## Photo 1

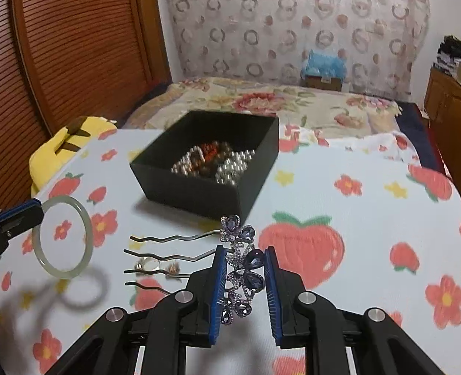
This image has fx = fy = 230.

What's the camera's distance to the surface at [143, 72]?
Approx. 1162 mm

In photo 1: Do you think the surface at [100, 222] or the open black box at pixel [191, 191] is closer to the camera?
The open black box at pixel [191, 191]

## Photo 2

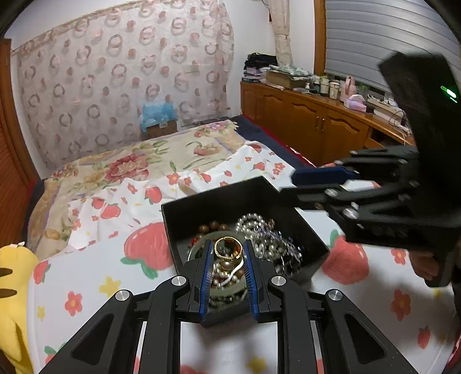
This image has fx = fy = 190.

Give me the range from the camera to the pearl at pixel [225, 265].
Approx. 172 mm

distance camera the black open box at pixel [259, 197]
Approx. 239 mm

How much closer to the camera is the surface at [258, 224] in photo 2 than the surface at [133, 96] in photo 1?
920 mm

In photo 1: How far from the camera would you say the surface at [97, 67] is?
Approx. 855 mm

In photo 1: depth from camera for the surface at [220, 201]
Approx. 202 mm

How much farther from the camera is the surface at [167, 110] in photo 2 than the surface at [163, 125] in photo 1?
728 mm

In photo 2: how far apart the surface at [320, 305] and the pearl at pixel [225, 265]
Approx. 121 mm

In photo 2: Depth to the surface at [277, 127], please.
Approx. 1729 mm

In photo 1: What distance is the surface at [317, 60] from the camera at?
Approx. 1616 mm

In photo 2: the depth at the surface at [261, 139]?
Approx. 1091 mm

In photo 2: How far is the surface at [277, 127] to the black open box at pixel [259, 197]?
Approx. 1659 mm

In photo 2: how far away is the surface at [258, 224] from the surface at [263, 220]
Approx. 8 mm

